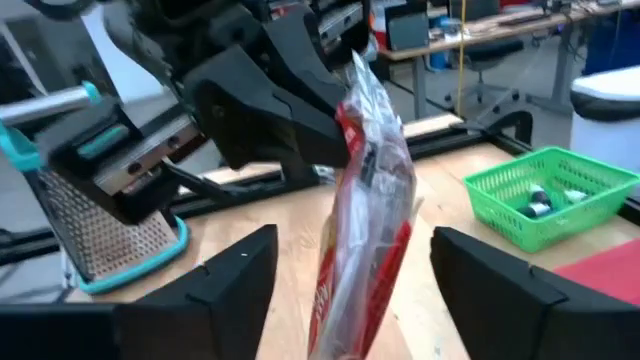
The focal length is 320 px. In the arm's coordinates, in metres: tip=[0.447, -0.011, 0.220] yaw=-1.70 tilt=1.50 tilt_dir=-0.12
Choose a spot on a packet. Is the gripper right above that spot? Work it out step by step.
Packet: pixel (365, 225)
Spot straight below the gripper: (352, 237)
Offset right in the picture ≈ 0.004 m
Offset up in the picture ≈ -0.018 m (as if seen from straight overhead; perspective puts the point's pixel above the landing spot)
Picture right, in the arm's axes = (cos(yaw), sin(yaw)) = (cos(-1.70), sin(-1.70)) = (-0.129, -0.992)
Picture up, in the arm's axes = (-sin(yaw), cos(yaw)) = (0.992, -0.129)
Move = offset right · picture right + offset up · picture up = 0.004 · (-0.129, -0.992) + (-0.018) · (0.992, -0.129) = (-0.018, -0.002) m
New position = tip + move = (0.447, -0.011) + (-0.018, -0.002) = (0.429, -0.013) m
Distance to move = √((-0.018)² + (-0.002)²) = 0.018 m
Lined up (within 0.02 m)? 0.018 < 0.02, so yes
